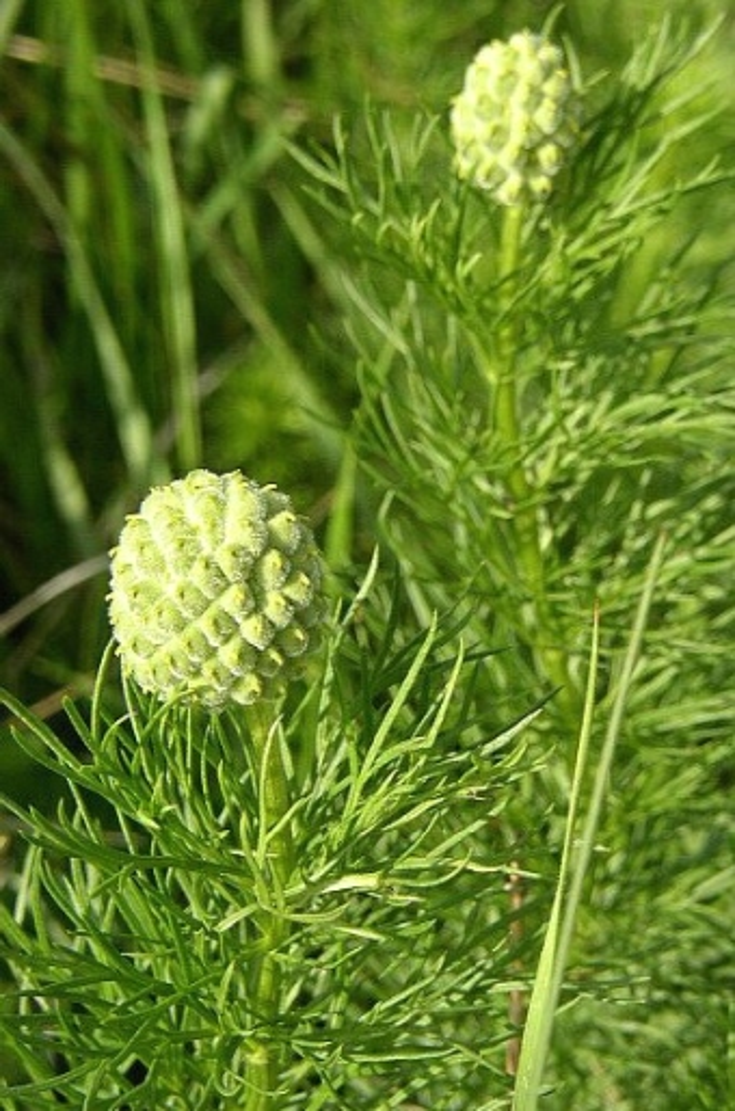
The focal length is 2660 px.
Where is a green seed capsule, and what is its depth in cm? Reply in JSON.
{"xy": [215, 591], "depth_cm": 22.5}
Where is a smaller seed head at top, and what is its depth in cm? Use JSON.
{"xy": [515, 119], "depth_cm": 27.7}
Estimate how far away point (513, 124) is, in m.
0.277
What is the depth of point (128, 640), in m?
0.229
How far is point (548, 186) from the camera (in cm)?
27.9
